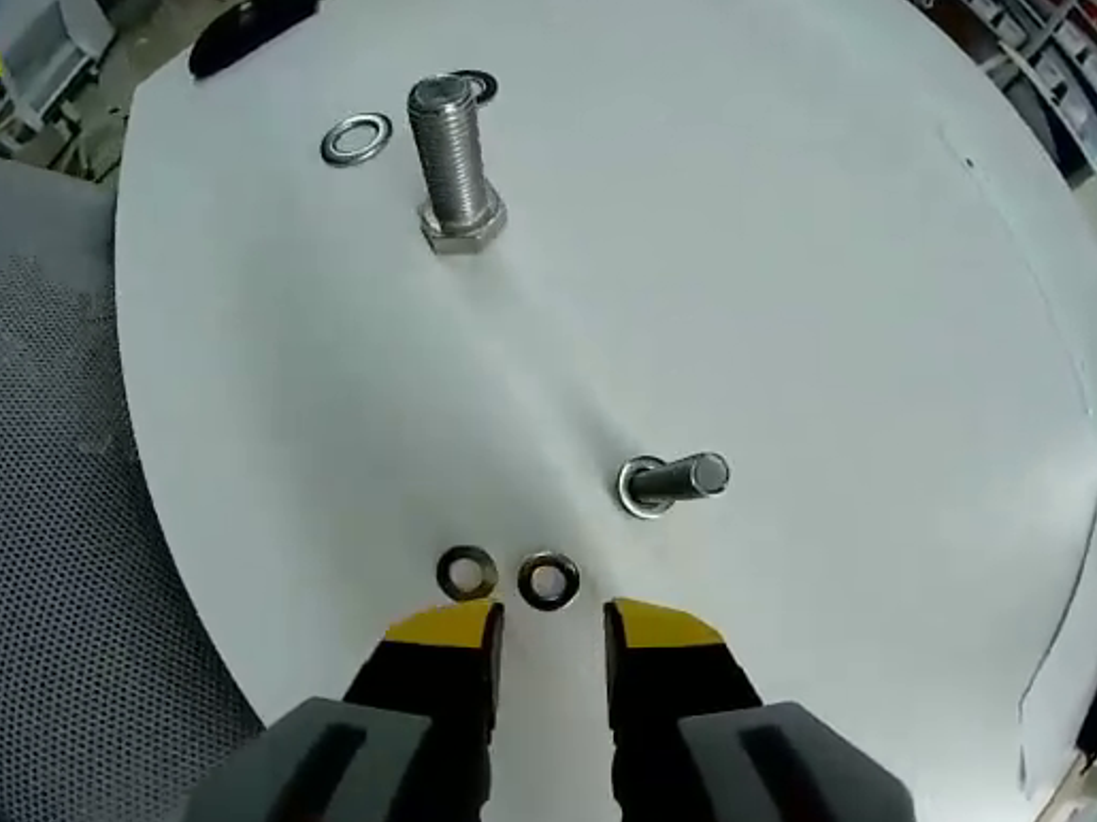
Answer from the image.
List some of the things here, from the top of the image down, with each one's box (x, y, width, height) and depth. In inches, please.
metal washer: [449, 68, 49, 38]; 7.2 in
silver metal bolt: [407, 75, 98, 178]; 5.7 in
silver metal bolt: [618, 451, 113, 66]; 4.6 in
metal washer: [518, 552, 64, 59]; 5.4 in

